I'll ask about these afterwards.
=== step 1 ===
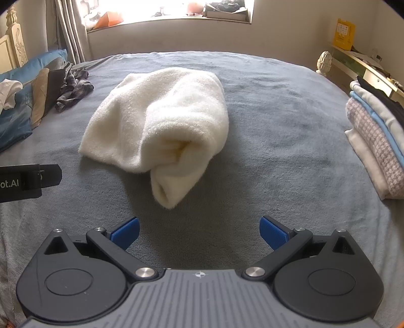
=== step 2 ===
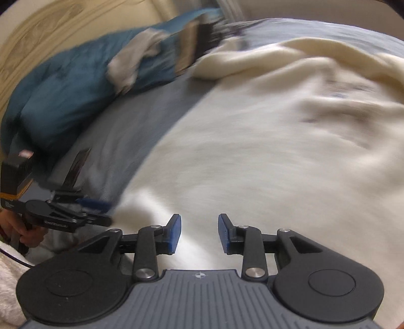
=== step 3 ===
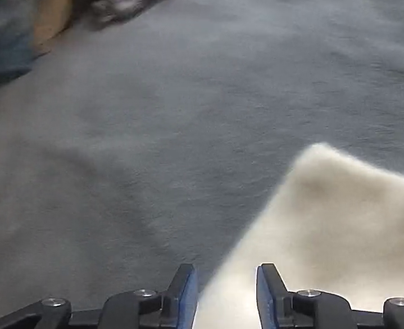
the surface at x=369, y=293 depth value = 18.5 centimeters
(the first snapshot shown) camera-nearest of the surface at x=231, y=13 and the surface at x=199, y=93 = the surface at x=199, y=93
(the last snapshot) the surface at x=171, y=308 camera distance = 10.0 centimeters
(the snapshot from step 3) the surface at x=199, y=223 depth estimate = 29.1 centimeters
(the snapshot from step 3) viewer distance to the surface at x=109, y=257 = 29.9 centimeters
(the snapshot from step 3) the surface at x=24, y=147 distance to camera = 42.1 centimeters
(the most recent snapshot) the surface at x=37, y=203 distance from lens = 36.1 centimeters
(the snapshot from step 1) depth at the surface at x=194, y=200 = 27.7 centimeters
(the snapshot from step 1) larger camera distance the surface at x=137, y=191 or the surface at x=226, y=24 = the surface at x=226, y=24
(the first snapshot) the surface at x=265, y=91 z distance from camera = 51.6 centimeters
